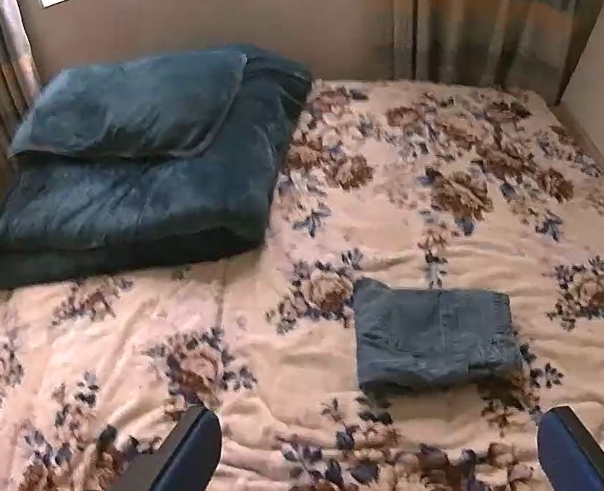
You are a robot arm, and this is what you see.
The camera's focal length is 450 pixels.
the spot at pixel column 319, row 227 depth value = 40.7 inches.
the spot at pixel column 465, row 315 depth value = 30.8 inches.
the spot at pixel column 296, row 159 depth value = 48.1 inches.
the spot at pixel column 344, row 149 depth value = 48.4 inches.
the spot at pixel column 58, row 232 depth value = 40.1 inches.
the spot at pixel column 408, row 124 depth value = 50.9 inches.
